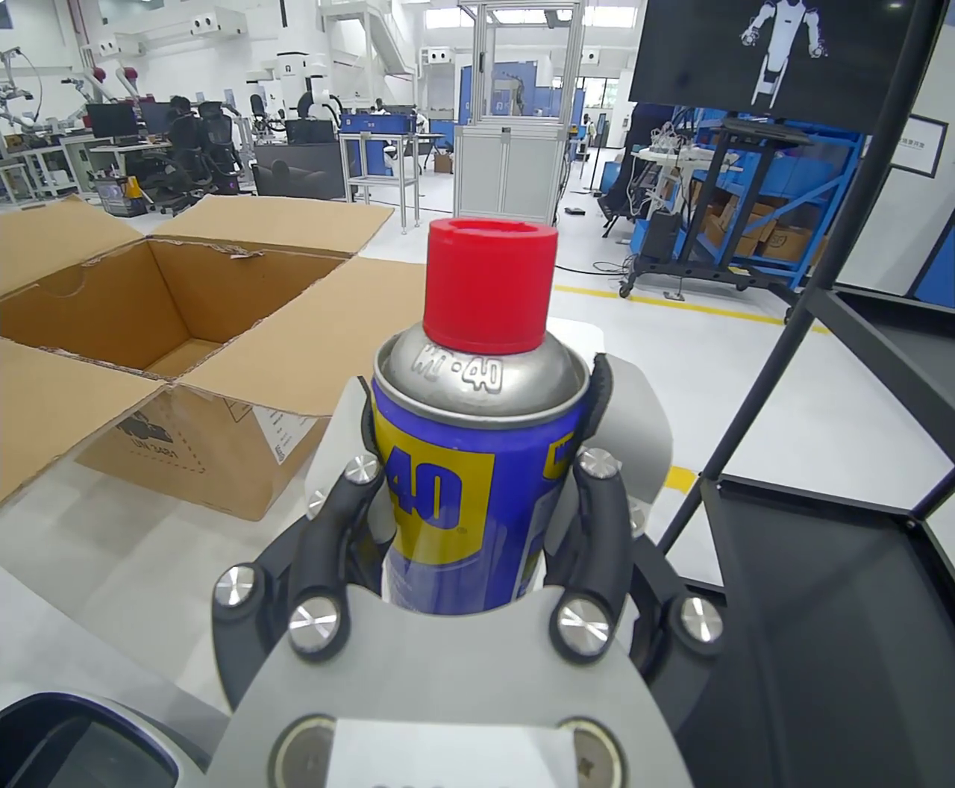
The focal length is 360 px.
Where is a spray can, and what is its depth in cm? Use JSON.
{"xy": [479, 398], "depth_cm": 8.5}
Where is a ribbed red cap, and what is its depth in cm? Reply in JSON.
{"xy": [489, 269], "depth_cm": 8.1}
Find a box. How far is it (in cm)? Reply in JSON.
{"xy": [137, 332], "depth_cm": 44.3}
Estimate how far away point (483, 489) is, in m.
0.090
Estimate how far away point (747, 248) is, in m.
2.459
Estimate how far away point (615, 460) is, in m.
0.086
